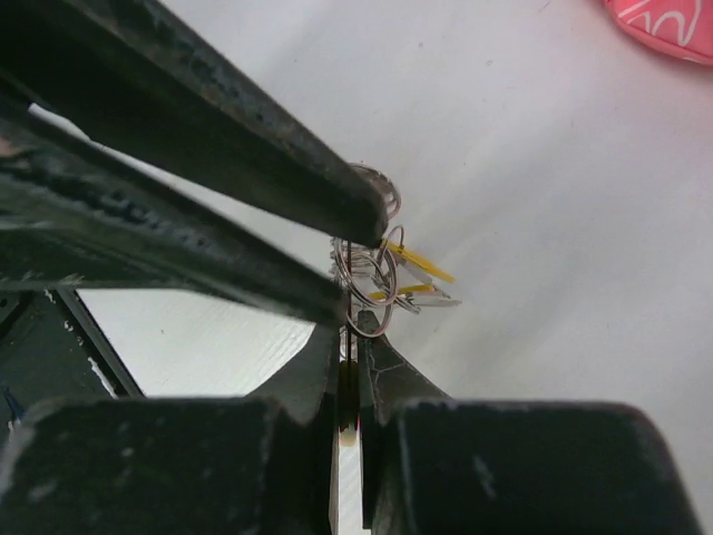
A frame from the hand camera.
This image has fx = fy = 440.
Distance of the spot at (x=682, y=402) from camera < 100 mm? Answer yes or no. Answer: no
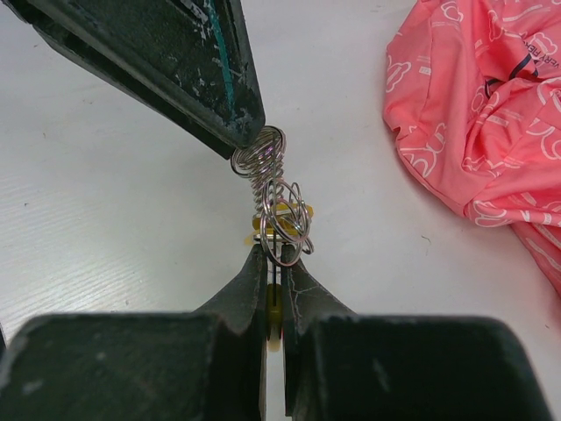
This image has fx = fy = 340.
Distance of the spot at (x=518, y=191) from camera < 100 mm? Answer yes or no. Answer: no
